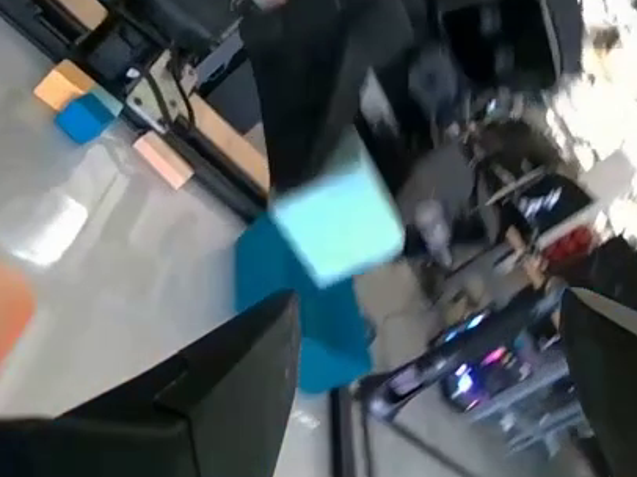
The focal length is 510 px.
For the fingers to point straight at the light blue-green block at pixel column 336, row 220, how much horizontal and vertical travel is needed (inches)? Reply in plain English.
Approximately 0.9in to the left and 0.3in up.

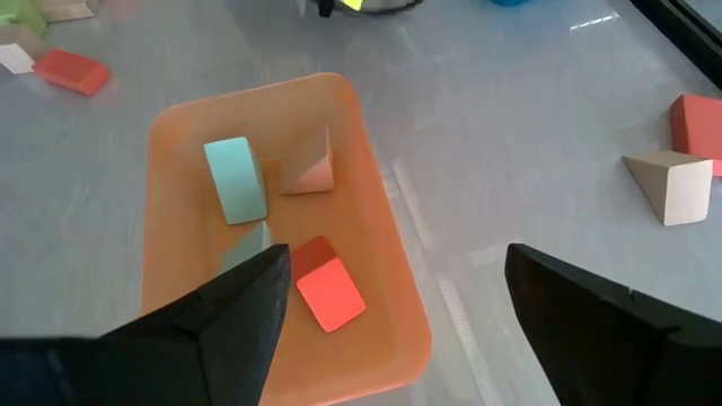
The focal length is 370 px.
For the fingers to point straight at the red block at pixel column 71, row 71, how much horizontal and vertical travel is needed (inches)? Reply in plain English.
Approximately 10.6in to the left and 2.0in up.

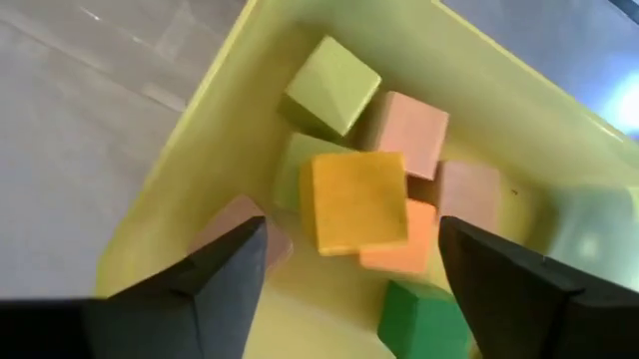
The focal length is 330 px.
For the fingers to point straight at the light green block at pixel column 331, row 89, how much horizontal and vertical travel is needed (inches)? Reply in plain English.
Approximately 0.2in to the left and 1.8in up.

